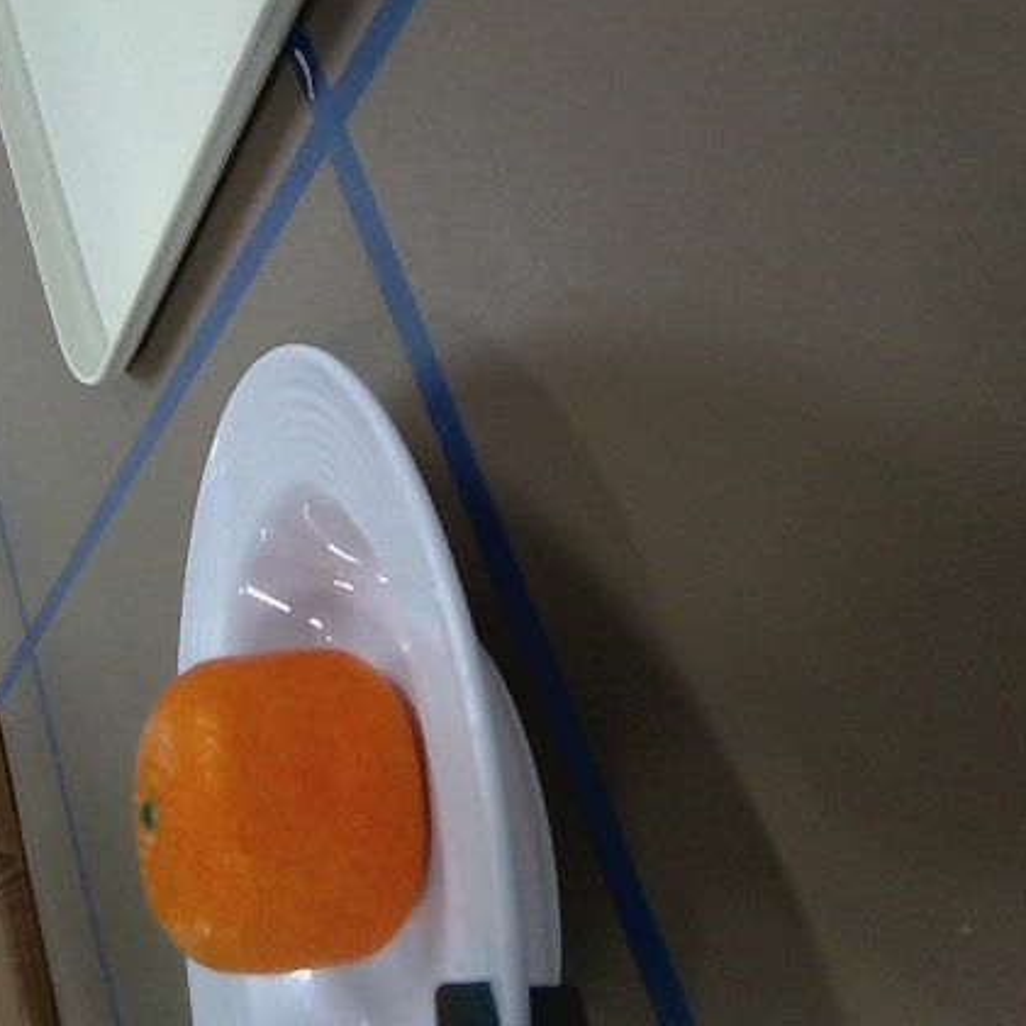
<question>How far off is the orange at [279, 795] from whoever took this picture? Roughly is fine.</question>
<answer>It's 8 inches away.</answer>
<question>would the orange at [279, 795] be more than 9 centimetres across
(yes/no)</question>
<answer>no</answer>
